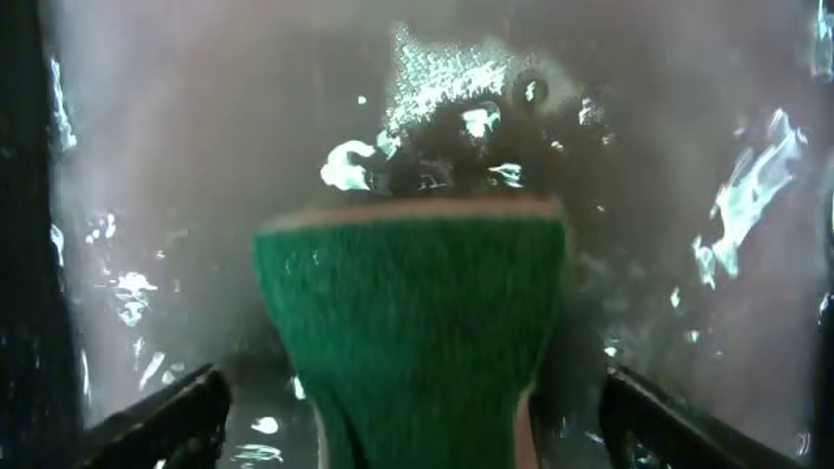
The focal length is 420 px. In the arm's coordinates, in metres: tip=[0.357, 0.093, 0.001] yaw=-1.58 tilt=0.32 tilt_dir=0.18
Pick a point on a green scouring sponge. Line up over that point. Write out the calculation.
Green scouring sponge: pixel (411, 327)
Where the gripper would land: (412, 388)
Offset right in the picture: about 0.000 m
Offset up in the picture: about 0.016 m
Picture right, in the arm's axes = (cos(yaw), sin(yaw)) = (cos(-1.58), sin(-1.58)) = (-0.009, -1.000)
Picture up, in the arm's axes = (-sin(yaw), cos(yaw)) = (1.000, -0.009)
Move = offset right * picture right + offset up * picture up = 0.000 * (-0.009, -1.000) + 0.016 * (1.000, -0.009) = (0.016, 0.000) m
New position = tip + move = (0.357, 0.093) + (0.016, 0.000) = (0.373, 0.093) m
Distance to move = sqrt(0.016^2 + 0.000^2) = 0.016 m
Lined up already (within 0.02 m)? 0.016 < 0.02, so yes
